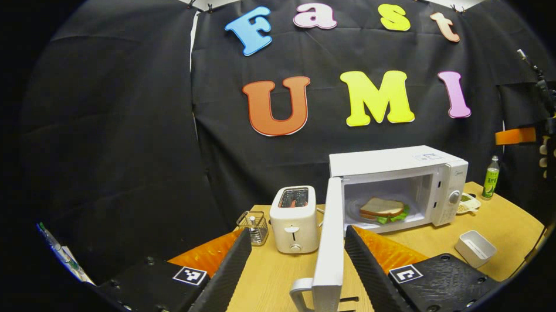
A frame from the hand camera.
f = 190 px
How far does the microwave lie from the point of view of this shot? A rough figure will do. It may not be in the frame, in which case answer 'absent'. 42 centimetres.
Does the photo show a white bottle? No.
